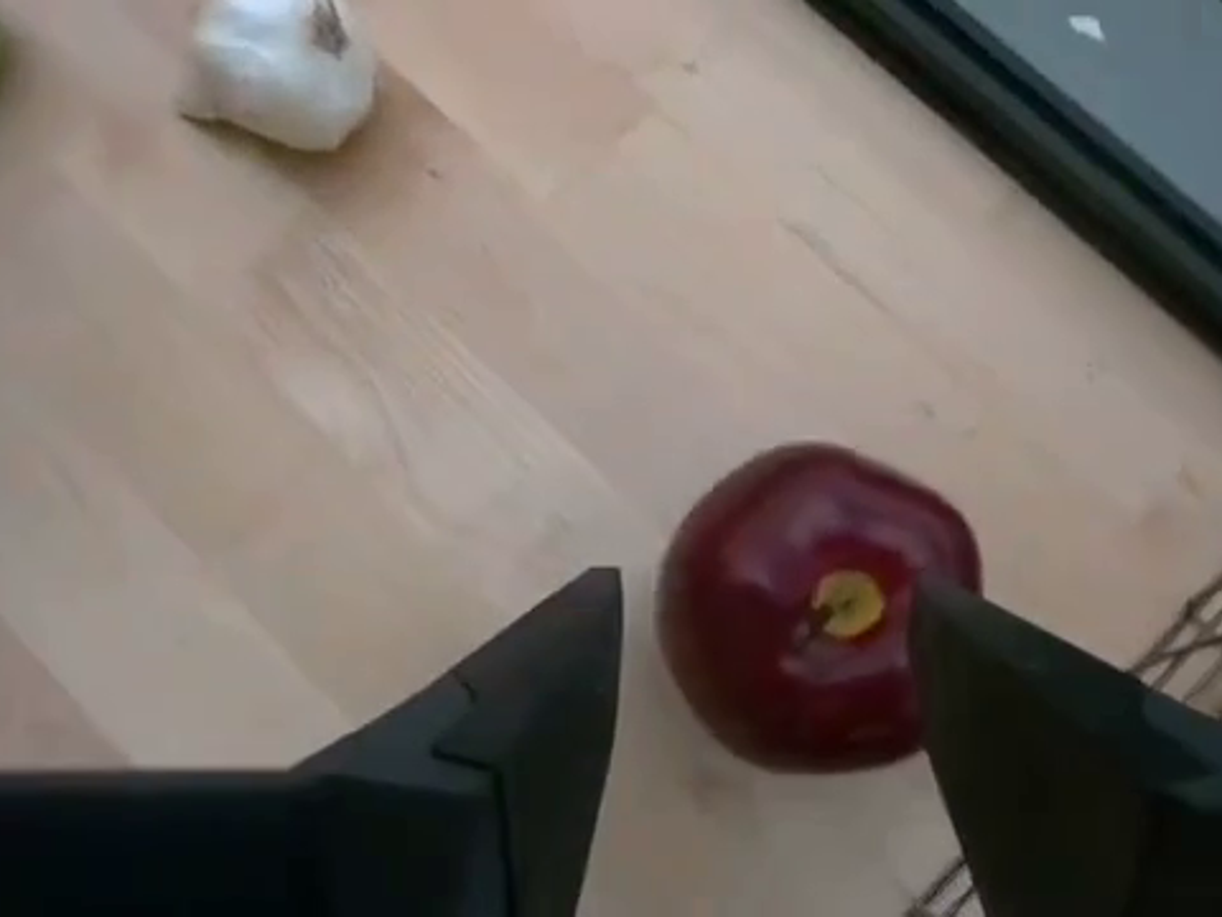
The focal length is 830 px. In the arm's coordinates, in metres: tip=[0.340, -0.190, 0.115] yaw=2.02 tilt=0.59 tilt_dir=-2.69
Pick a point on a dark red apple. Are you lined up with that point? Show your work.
Dark red apple: at (808, 543)
Spot straight below the gripper: (753, 621)
Offset right in the picture ≈ 0.011 m
Offset up in the picture ≈ 0.014 m
Picture right, in the arm's axes = (cos(yaw), sin(yaw)) = (cos(2.02), sin(2.02)) = (-0.434, 0.901)
Picture up, in the arm's axes = (-sin(yaw), cos(yaw)) = (-0.901, -0.434)
Move = offset right × picture right + offset up × picture up = 0.011 × (-0.434, 0.901) + 0.014 × (-0.901, -0.434) = (-0.017, 0.004) m
Target = tip + move = (0.340, -0.190) + (-0.017, 0.004) = (0.323, -0.186) m
Length of the move = √((-0.017)² + 0.004²) = 0.017 m
Lined up (within 0.02 m)? 0.017 < 0.02, so yes
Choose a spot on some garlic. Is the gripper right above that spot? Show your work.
Garlic: at (281, 54)
Spot straight below the gripper: (753, 621)
Offset right in the picture ≈ -0.122 m
Offset up in the picture ≈ 0.147 m
Picture right, in the arm's axes = (cos(yaw), sin(yaw)) = (cos(2.02), sin(2.02)) = (-0.434, 0.901)
Picture up, in the arm's axes = (-sin(yaw), cos(yaw)) = (-0.901, -0.434)
Move = offset right × picture right + offset up × picture up = -0.122 × (-0.434, 0.901) + 0.147 × (-0.901, -0.434) = (-0.079, -0.174) m
Target = tip + move = (0.340, -0.190) + (-0.079, -0.174) = (0.261, -0.364) m
Length of the move = √((-0.079)² + (-0.174)²) = 0.191 m
Lined up (within 0.02 m)? 0.191 ≥ 0.02, so no
